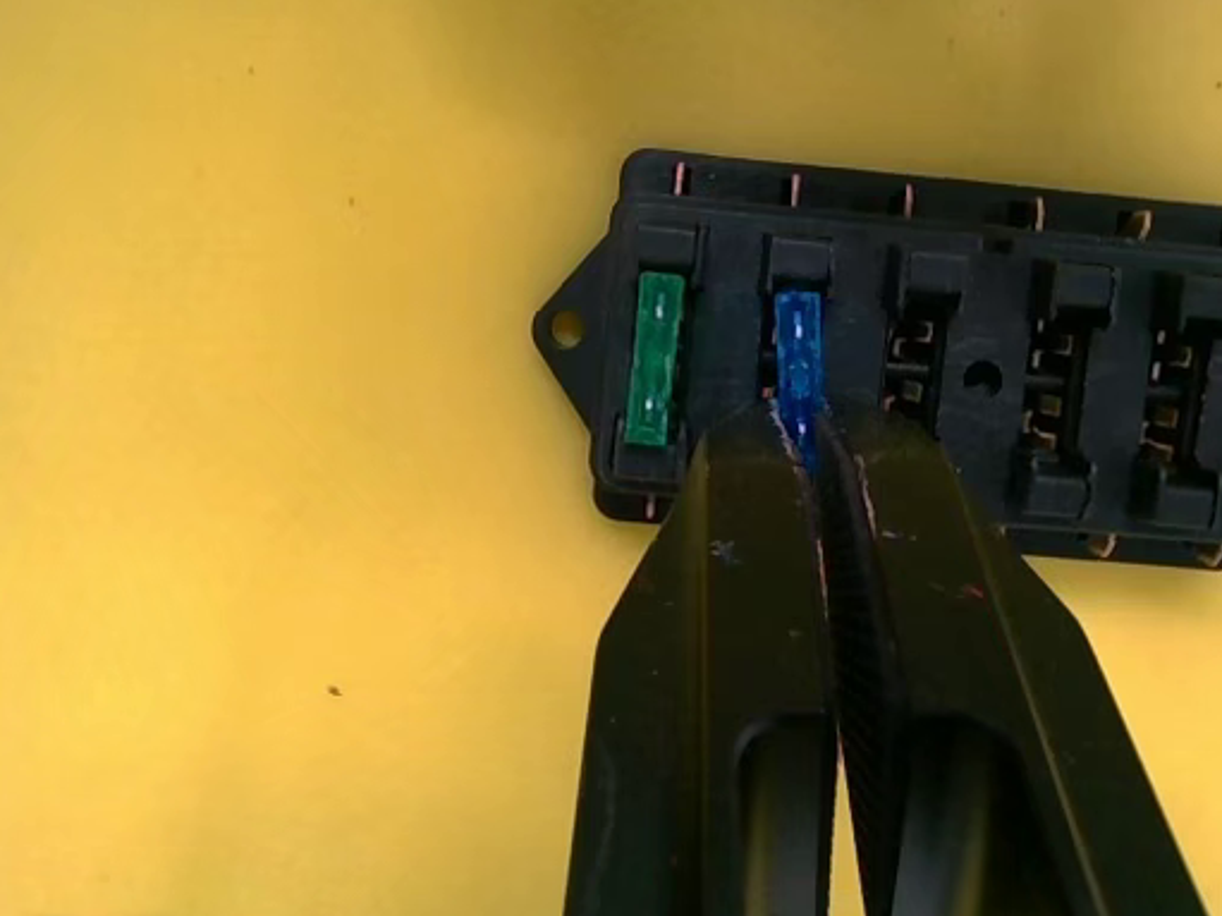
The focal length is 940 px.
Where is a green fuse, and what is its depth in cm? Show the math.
Position in the image: (654, 359)
Edges: (645, 445), (663, 273)
Size in pixels = sqrt((663 - 645)^2 + (445 - 273)^2) = 173 px
Physical size ≈ 2.0 cm
Depth = focal length * physical size / size in pixels = 940 * 2.0 / 173 = 10.9 cm
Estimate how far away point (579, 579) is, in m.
0.132
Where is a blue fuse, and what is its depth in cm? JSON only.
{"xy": [797, 343], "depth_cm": 10.8}
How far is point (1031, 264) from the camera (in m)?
0.113
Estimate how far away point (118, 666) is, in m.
0.128
